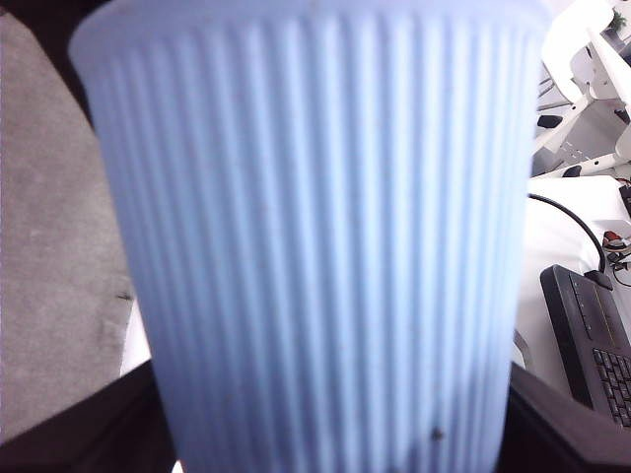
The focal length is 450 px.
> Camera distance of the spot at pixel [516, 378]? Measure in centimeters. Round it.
10
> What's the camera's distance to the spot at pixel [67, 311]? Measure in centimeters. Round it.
29
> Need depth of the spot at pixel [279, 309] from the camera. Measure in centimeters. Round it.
6
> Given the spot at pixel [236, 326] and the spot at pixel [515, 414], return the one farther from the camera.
spot at pixel [515, 414]
